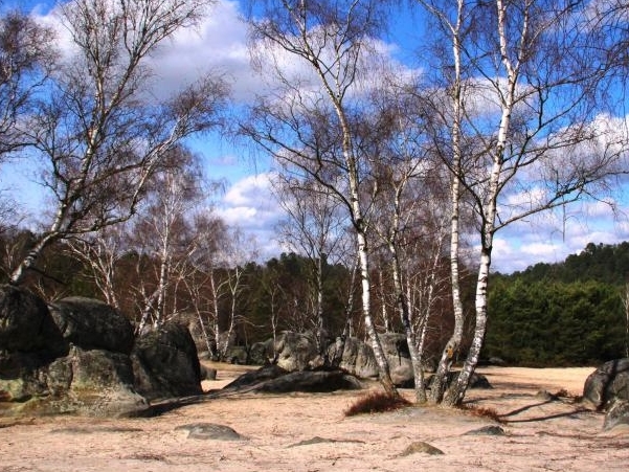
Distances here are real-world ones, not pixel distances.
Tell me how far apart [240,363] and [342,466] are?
100.0ft

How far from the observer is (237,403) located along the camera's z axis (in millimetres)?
14661

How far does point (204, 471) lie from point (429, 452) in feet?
7.98

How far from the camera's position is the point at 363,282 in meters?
13.9

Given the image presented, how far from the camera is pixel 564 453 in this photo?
8159 mm

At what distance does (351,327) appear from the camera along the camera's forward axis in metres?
37.7

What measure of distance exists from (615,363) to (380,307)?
2006 cm

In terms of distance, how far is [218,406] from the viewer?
46.2 feet

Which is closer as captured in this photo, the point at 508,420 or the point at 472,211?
the point at 508,420

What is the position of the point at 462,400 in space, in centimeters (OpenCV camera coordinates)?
(255, 283, 1253)

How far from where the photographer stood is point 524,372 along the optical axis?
3813 cm

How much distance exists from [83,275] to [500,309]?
92.5 feet

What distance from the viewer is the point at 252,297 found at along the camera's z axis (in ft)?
155

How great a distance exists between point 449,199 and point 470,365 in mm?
8443

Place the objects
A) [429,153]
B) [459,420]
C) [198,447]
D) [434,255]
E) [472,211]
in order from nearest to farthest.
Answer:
[198,447] < [459,420] < [429,153] < [472,211] < [434,255]

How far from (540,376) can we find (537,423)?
2370 cm

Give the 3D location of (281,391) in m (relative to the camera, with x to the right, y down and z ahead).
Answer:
(-0.77, 3.66, 17.26)

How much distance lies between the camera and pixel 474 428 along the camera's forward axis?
33.9 ft

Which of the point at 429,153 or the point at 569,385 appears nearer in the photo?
the point at 429,153

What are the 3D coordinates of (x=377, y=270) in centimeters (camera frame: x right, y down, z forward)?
(295, 161, 3394)

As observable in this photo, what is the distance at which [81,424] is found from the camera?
422 inches

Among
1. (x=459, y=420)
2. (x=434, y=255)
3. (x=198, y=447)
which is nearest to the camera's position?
(x=198, y=447)
